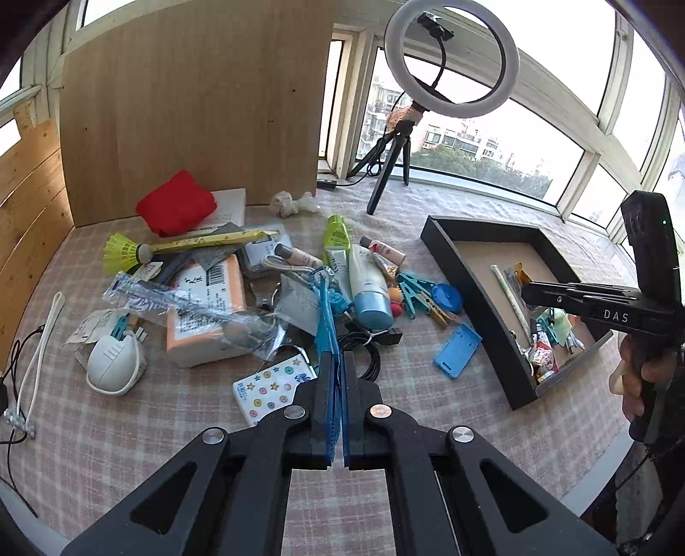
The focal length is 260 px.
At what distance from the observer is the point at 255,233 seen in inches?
10.53

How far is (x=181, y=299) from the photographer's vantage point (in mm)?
230

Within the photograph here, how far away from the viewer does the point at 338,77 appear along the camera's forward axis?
0.400 meters

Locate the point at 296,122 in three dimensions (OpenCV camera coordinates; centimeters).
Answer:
(-6.8, -27.0, 35.7)

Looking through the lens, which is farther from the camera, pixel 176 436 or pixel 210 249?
pixel 210 249

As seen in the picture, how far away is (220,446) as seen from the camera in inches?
2.31

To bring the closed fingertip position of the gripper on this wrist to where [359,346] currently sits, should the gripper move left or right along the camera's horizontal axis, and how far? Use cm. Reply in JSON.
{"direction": "right", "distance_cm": 2.3}

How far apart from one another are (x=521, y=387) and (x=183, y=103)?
2.059ft

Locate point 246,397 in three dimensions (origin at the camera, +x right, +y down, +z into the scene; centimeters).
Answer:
(-8.0, 9.3, 20.6)

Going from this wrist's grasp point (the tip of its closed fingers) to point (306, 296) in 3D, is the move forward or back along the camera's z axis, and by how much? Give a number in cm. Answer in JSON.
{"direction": "forward", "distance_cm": 14.9}

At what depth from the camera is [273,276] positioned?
0.330 metres

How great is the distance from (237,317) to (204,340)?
3.9cm

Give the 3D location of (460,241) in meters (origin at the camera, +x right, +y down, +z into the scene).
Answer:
(0.229, -0.093, 0.453)

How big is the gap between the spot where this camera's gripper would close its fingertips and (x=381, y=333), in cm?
15.4

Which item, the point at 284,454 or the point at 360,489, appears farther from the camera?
the point at 360,489

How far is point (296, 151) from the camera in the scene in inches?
15.33

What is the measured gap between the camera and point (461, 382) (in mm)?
272

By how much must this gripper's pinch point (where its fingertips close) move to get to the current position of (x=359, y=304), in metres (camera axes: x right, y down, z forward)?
(0.022, -0.019, 0.143)

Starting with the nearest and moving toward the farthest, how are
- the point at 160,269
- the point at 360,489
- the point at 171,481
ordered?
the point at 171,481 < the point at 360,489 < the point at 160,269

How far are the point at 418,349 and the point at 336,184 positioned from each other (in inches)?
14.13

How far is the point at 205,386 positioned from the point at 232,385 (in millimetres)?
42

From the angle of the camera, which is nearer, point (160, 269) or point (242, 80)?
point (160, 269)

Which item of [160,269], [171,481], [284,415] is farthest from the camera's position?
[160,269]

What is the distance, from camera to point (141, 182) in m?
0.348

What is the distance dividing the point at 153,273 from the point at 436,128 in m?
0.650

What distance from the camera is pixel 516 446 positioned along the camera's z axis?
218mm

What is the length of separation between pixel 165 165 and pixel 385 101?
1.513ft
